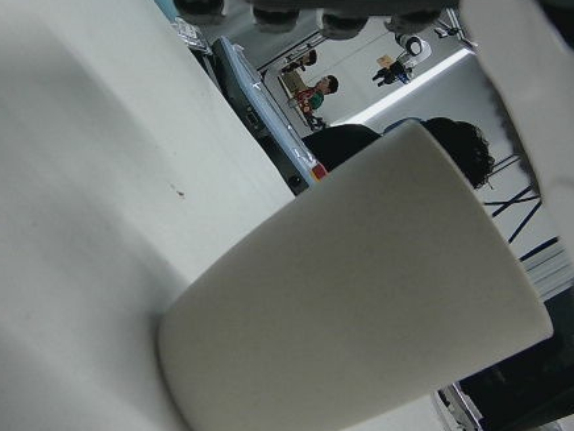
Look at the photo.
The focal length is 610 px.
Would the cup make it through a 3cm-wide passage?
No.
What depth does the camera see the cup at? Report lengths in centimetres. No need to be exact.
16cm.
